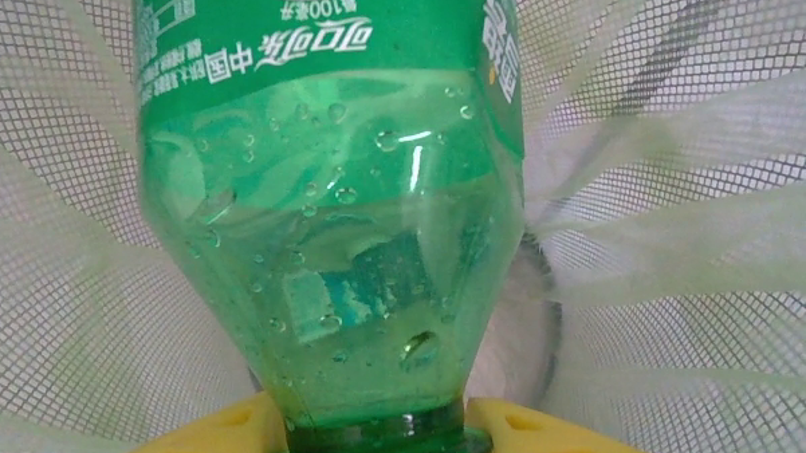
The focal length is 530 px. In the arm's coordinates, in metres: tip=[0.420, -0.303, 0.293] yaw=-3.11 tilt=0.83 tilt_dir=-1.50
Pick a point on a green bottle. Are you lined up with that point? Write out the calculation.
Green bottle: at (337, 178)
Going straight down, the gripper lands at: (386, 427)
Error right in the image: about -0.003 m
Error up in the image: about 0.027 m
Image right, in the arm's axes = (cos(yaw), sin(yaw)) = (cos(-3.11), sin(-3.11)) = (-1.000, -0.032)
Image up, in the arm's axes = (-sin(yaw), cos(yaw)) = (0.032, -1.000)
Move = error right * image right + error up * image up = -0.003 * (-1.000, -0.032) + 0.027 * (0.032, -1.000) = (0.004, -0.027) m
New position = tip + move = (0.420, -0.303) + (0.004, -0.027) = (0.424, -0.330) m
Distance to move = sqrt(0.004^2 + (-0.027)^2) = 0.027 m
Lined up (within 0.02 m)? 0.027 >= 0.02, so no
